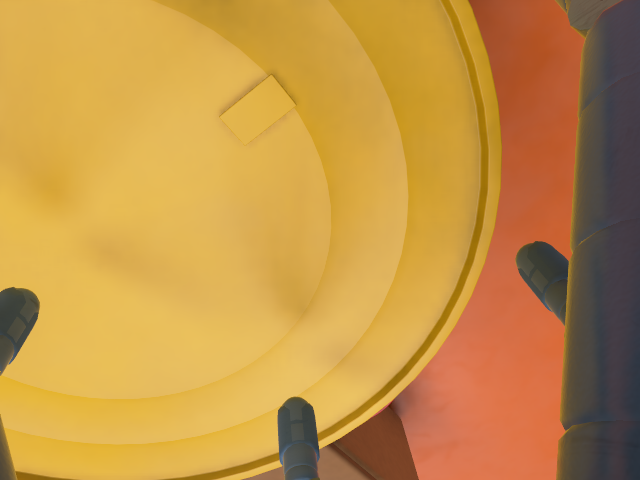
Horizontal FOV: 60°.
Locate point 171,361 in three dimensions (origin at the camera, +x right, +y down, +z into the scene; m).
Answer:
(-0.067, 0.055, 0.249)

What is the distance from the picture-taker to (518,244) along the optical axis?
401 mm

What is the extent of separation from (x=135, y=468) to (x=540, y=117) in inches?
12.34

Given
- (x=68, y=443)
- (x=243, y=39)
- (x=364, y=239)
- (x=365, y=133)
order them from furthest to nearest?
(x=68, y=443) → (x=364, y=239) → (x=365, y=133) → (x=243, y=39)

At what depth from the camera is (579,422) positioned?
4.5 centimetres

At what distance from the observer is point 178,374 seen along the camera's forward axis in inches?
9.98

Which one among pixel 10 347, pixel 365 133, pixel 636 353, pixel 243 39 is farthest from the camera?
pixel 365 133

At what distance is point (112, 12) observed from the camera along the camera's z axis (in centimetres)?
17.4

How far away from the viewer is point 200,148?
20.0cm

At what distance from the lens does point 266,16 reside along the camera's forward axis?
180 millimetres

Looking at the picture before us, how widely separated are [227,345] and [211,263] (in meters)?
0.044

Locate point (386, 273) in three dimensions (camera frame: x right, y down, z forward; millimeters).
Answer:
(29, 14, 237)

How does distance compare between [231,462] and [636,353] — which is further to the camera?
[231,462]

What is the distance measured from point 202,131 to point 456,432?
1.329ft

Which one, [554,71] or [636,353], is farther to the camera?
[554,71]

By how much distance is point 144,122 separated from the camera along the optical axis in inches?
7.60

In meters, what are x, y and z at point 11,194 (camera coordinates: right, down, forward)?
(-0.113, -0.017, 0.201)

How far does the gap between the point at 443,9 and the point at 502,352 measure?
13.27 inches

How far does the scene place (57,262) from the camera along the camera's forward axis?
218 mm

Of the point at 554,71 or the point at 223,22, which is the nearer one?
the point at 223,22

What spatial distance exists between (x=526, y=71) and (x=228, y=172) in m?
0.220

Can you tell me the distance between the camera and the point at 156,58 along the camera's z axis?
7.20 inches

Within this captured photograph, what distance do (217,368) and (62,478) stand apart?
10.7cm
